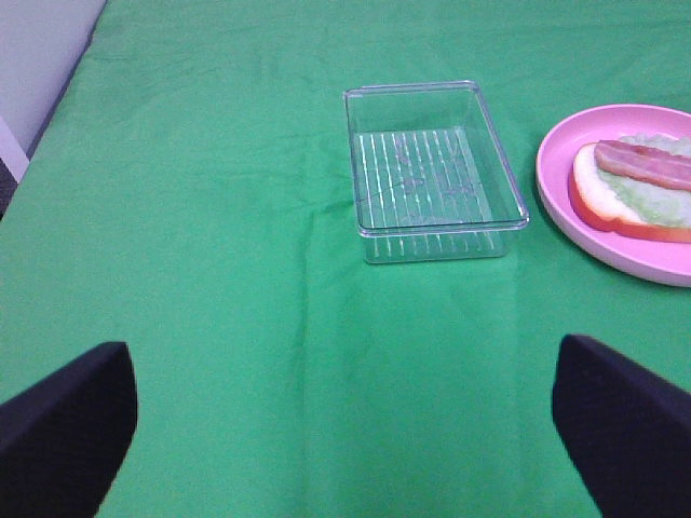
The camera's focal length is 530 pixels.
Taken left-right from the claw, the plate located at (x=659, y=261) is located 26.1 cm to the right.
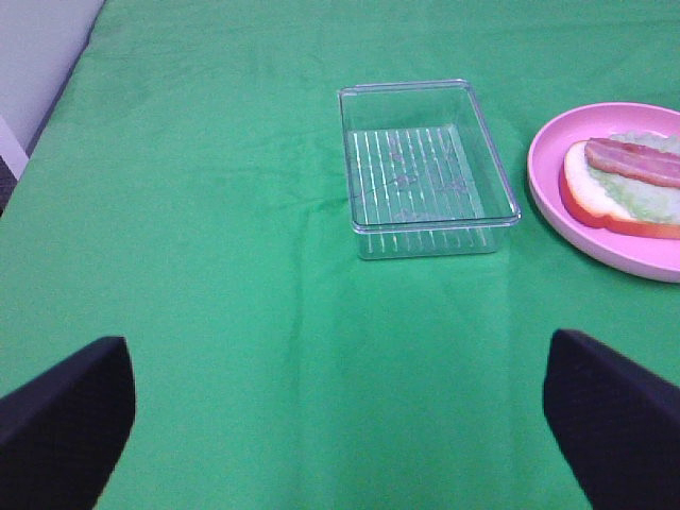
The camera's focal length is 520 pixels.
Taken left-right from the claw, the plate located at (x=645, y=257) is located 25.9 cm to the right.
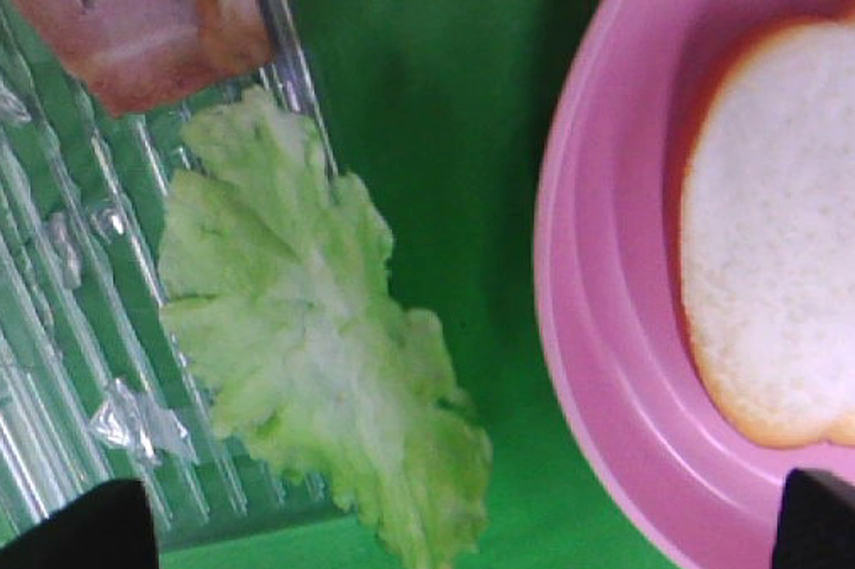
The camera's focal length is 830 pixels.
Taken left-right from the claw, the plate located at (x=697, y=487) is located 5.9 cm to the right.
